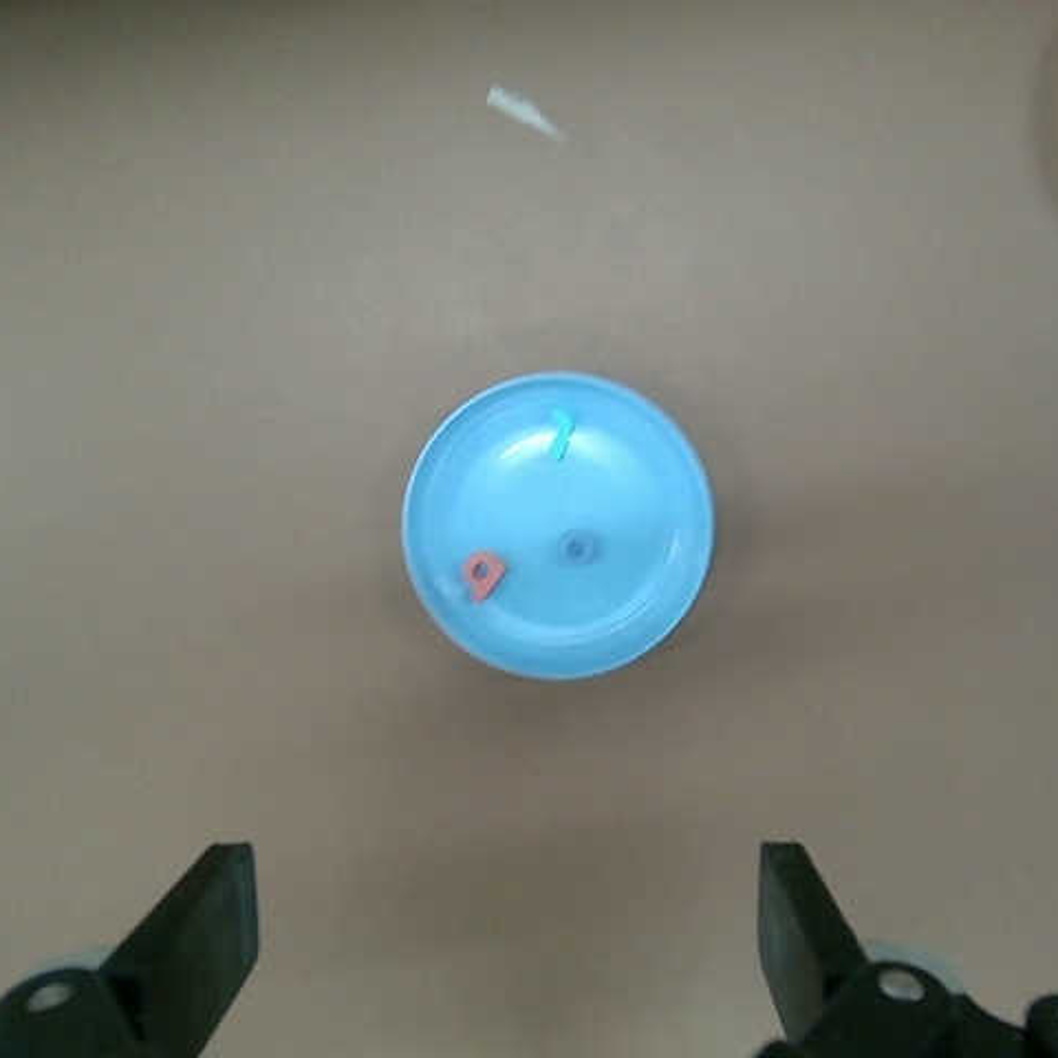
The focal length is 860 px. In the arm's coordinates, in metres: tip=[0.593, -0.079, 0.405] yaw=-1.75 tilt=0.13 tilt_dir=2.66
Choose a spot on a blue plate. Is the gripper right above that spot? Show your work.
Blue plate: pixel (560, 508)
Spot straight below the gripper: (572, 503)
Gap right in the image ≈ -0.008 m
Gap up in the image ≈ -0.003 m
Image right, in the arm's axes = (cos(yaw), sin(yaw)) = (cos(-1.75), sin(-1.75)) = (-0.178, -0.984)
Image up, in the arm's axes = (-sin(yaw), cos(yaw)) = (0.984, -0.178)
Move = gap right × image right + gap up × image up = -0.008 × (-0.178, -0.984) + (-0.003) × (0.984, -0.178) = (-0.002, 0.008) m
Goal = tip + move = (0.593, -0.079) + (-0.002, 0.008) = (0.591, -0.071) m
Distance to move = √((-0.002)² + 0.008²) = 0.008 m
Lined up (within 0.02 m)? 0.008 < 0.02, so yes
